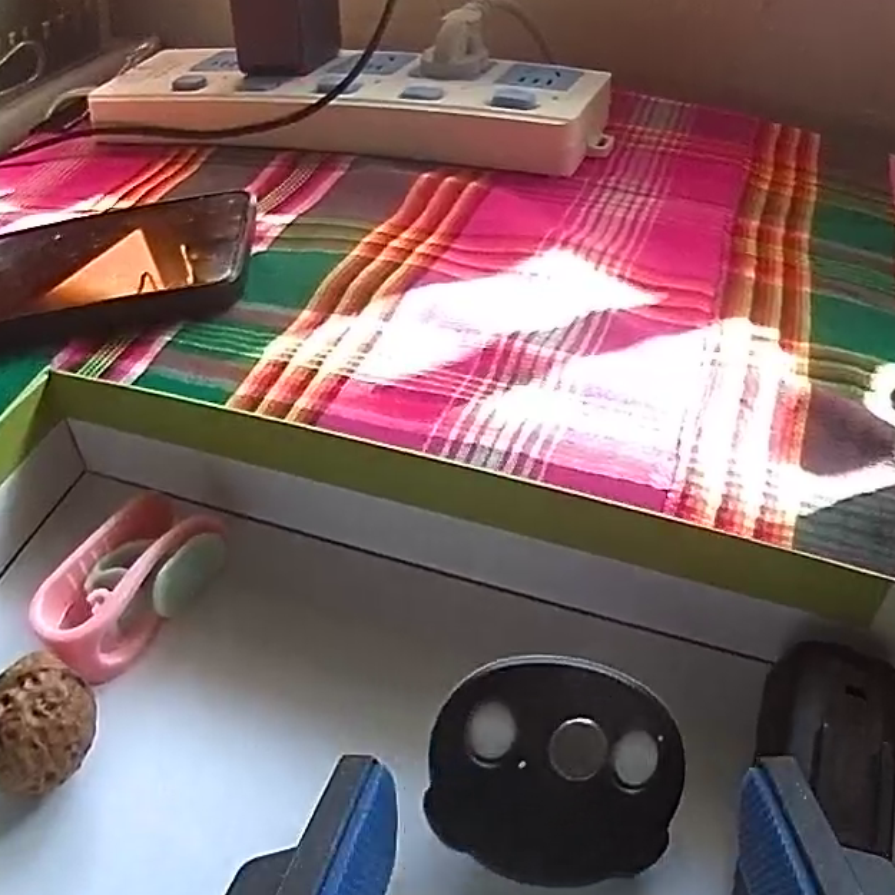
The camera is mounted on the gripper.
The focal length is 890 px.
Q: Say the depth of the black round gadget at (x=553, y=756).
A: 5.8in
Q: Find the true width of the black round gadget at (x=553, y=756).
A: 1.8in
Q: Estimate the distance that separates the walnut at (x=36, y=710) and the black round gadget at (x=553, y=756).
A: 3.9in
